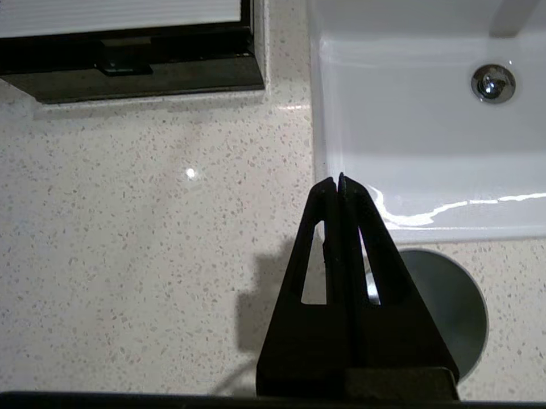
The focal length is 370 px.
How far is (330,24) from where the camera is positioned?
1.476ft

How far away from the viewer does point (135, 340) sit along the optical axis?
0.320 metres

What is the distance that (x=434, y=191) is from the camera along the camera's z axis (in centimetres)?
44.4

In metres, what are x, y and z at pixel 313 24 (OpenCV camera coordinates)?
(0.044, -0.195, 0.397)

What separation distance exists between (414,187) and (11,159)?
430mm

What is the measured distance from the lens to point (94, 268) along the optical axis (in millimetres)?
337

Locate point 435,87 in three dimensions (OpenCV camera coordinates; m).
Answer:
(0.219, -0.157, 0.478)

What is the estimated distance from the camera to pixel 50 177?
36.1 cm

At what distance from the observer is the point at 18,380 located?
32.8 cm

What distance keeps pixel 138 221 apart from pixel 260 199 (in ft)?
0.365

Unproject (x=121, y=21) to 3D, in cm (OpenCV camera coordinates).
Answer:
(-11.7, -14.3, 29.9)

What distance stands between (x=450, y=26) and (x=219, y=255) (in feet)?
1.342

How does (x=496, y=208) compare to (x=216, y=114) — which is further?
(x=496, y=208)

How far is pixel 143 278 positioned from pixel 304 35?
0.897 feet

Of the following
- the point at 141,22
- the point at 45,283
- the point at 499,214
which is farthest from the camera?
the point at 499,214

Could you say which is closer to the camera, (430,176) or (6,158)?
(6,158)

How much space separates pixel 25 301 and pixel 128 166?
0.485 feet

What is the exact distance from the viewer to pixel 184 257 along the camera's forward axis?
328mm

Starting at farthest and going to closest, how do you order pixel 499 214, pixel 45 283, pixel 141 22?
pixel 499 214 → pixel 45 283 → pixel 141 22

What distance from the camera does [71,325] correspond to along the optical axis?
33.0 cm

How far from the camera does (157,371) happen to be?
1.025 ft

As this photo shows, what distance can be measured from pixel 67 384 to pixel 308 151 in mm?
285
